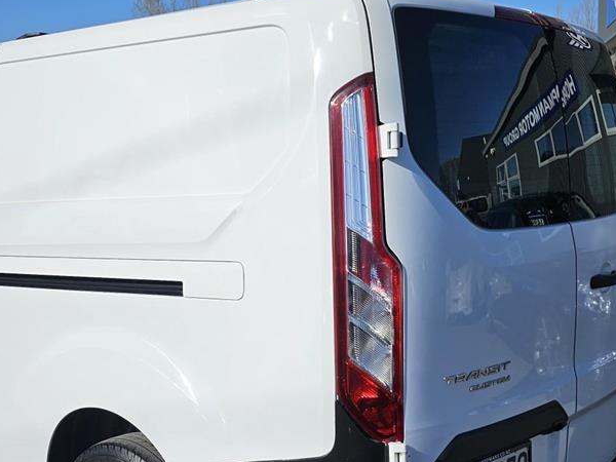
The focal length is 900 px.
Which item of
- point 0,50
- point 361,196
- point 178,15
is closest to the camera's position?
point 361,196

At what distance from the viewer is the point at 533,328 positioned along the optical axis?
9.38 ft

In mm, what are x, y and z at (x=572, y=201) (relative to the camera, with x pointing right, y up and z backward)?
(869, 96, -3089)

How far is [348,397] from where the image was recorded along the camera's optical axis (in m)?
2.43

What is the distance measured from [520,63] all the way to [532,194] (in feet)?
1.42

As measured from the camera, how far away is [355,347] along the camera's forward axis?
7.97ft

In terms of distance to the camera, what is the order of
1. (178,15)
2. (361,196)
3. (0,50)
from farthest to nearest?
(0,50) > (178,15) > (361,196)

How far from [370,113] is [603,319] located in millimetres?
1333

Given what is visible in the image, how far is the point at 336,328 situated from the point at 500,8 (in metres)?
1.23

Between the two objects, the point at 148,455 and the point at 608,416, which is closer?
the point at 148,455

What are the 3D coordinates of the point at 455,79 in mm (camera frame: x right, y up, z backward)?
(426, 442, -2704)

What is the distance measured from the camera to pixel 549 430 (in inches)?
117

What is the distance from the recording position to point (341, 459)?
2447 millimetres

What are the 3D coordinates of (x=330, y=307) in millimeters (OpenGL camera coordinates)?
(56, -205, -2428)

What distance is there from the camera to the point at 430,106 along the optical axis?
259 cm

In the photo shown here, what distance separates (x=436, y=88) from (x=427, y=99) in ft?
0.21

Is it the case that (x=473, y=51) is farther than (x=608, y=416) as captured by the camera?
No

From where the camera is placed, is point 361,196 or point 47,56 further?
point 47,56

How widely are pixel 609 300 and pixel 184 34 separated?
1.75 meters

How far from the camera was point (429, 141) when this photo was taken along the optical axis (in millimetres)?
2554

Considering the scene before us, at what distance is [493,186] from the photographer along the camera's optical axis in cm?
272

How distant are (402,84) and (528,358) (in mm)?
953

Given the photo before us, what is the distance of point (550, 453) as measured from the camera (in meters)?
3.01
